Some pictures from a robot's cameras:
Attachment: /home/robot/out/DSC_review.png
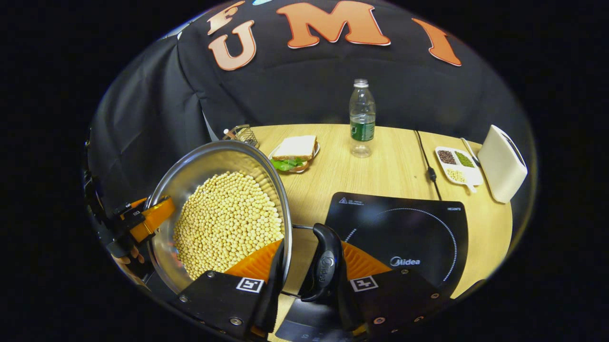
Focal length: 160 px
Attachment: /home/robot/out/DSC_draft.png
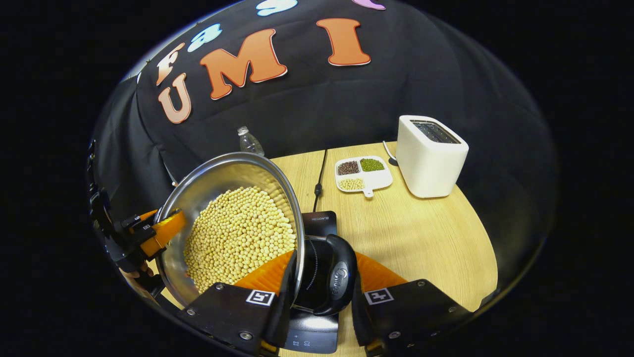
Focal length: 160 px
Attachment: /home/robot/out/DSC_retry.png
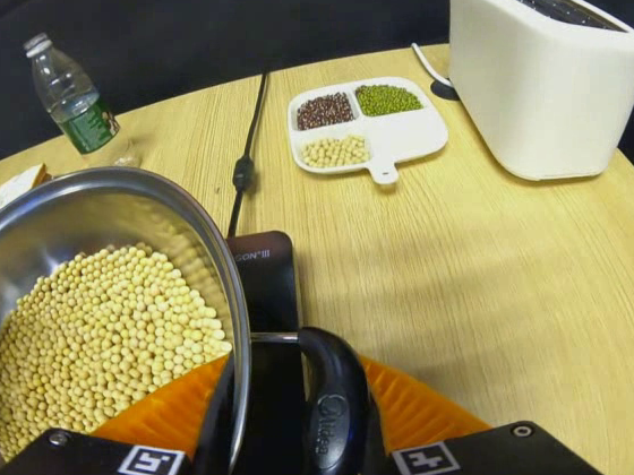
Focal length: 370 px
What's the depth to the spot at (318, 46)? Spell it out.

Fifty-five centimetres

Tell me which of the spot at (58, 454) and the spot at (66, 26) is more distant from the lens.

The spot at (66, 26)

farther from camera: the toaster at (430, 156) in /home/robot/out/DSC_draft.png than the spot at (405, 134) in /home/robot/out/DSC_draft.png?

No

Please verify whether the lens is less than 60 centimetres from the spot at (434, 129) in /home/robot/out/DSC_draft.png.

Yes

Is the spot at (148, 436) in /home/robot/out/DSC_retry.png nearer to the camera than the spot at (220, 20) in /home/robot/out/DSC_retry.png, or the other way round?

The spot at (148, 436) in /home/robot/out/DSC_retry.png

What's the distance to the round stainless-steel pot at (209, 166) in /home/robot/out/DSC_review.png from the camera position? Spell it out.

Twenty-three centimetres

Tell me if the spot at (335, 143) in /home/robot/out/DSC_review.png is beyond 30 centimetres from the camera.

Yes

